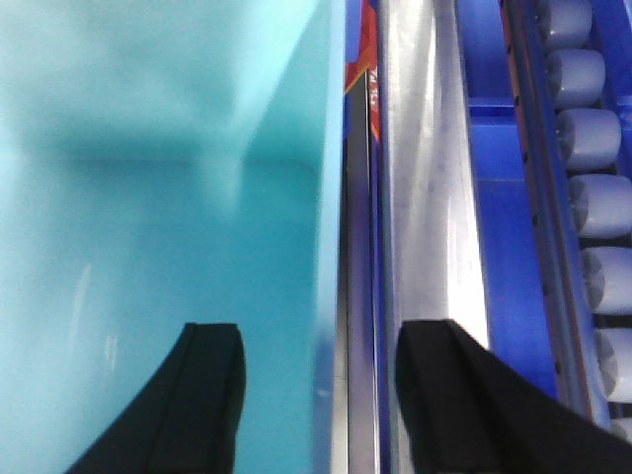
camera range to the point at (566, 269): 9 inches
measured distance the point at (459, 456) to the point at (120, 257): 7 inches
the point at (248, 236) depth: 9 inches
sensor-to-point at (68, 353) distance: 8 inches
